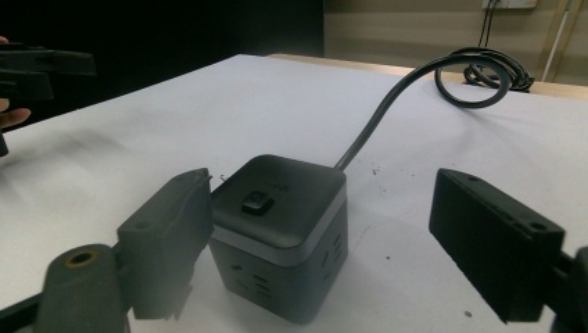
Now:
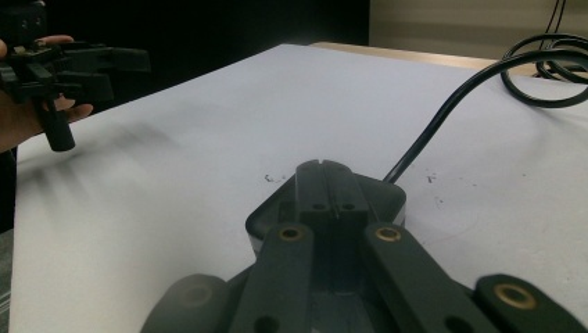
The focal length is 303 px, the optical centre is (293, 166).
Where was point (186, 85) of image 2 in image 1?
[138, 92]
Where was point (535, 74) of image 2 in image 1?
[464, 82]
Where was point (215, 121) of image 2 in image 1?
[168, 126]
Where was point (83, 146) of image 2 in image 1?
[19, 154]
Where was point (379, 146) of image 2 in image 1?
[329, 144]
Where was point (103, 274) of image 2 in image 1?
[41, 281]
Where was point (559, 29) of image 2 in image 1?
[487, 49]
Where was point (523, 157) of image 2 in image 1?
[454, 150]
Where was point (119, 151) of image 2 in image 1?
[63, 158]
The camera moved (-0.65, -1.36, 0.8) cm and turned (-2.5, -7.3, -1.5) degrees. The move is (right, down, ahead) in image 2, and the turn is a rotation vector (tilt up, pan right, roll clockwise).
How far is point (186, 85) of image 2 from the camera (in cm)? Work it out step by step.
Same point in image 1: (138, 92)
Lens distortion: small
Corrected for the turn = (138, 92) rotated by (2.5, 7.3, 1.5) degrees = (185, 79)
Parallax in y = 79 - 85 = -6 px, too small to triangulate
Depth by eye ≈ 51.4 cm
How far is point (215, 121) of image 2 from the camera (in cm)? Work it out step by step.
Same point in image 1: (168, 126)
Lens distortion: small
Corrected for the turn = (168, 126) rotated by (2.5, 7.3, 1.5) degrees = (212, 112)
Parallax in y = 112 - 121 = -9 px, too small to triangulate
Depth by eye ≈ 37.5 cm
